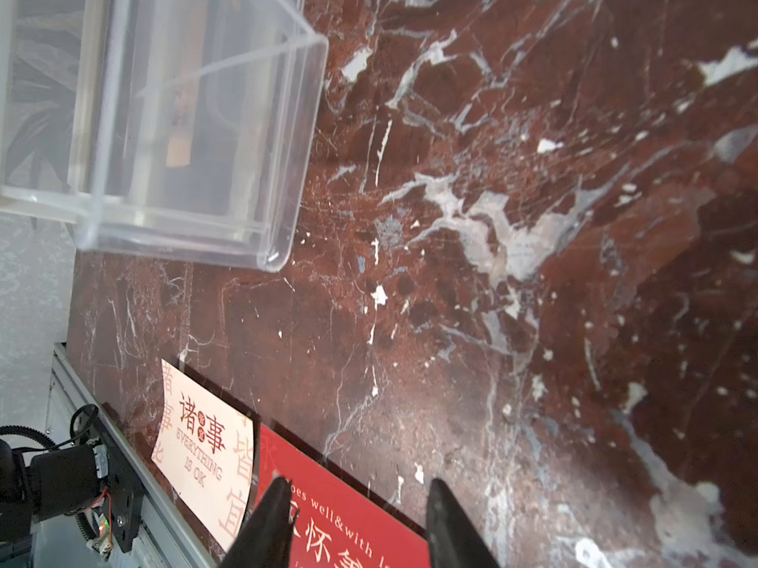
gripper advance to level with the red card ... 0.05 meters
